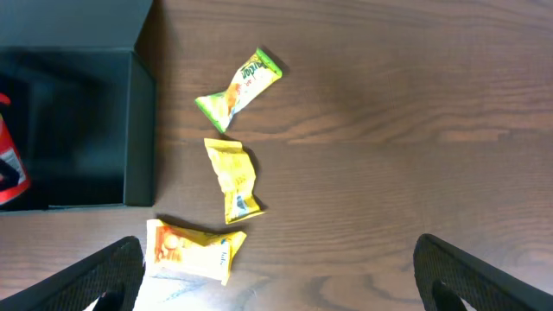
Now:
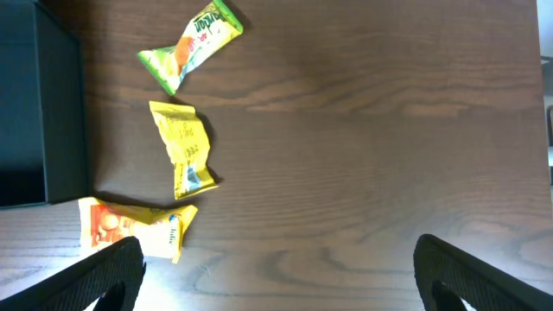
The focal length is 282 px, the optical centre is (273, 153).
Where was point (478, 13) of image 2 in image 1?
[508, 40]
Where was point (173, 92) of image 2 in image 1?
[223, 130]
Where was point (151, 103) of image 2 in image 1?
[206, 140]
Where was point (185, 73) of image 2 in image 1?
[233, 114]
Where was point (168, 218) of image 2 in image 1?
[220, 241]
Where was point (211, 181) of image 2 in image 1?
[257, 208]
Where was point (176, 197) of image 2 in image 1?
[227, 222]
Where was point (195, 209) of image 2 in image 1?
[244, 235]
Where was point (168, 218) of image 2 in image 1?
[220, 242]
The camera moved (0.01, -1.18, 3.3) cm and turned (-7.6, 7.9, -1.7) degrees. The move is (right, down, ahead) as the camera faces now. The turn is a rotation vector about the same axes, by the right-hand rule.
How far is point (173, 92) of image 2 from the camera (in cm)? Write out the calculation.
Same point in image 1: (223, 130)
Lens distortion: small
Corrected for the turn = (223, 130) rotated by (7.6, -7.9, 1.7) degrees = (181, 88)
Shift in x = 181 - 173 = 8 px, too small to triangulate
Depth by eye ≈ 32.6 cm
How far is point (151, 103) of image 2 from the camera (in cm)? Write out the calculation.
Same point in image 1: (206, 140)
Lens distortion: small
Corrected for the turn = (206, 140) rotated by (7.6, -7.9, 1.7) degrees = (163, 98)
Shift in x = 163 - 151 = 12 px
Pixels from centre = 163 - 273 = -110 px
Depth = (focal length × move right - pixels from centre × move ahead) / shift = (282 × 0.01 - (-110) × 3.3) / 12 = (2.82 - (-363)) / 12 = 365.82 / 12 = 30.5 cm
